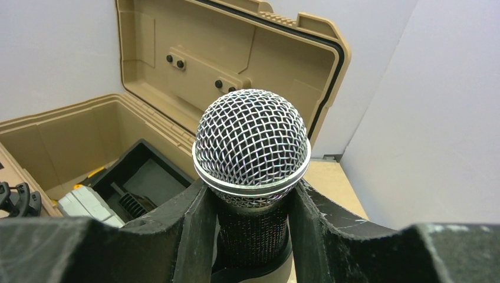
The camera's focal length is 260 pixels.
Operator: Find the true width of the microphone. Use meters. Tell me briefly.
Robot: The microphone is roughly 0.042 meters across.
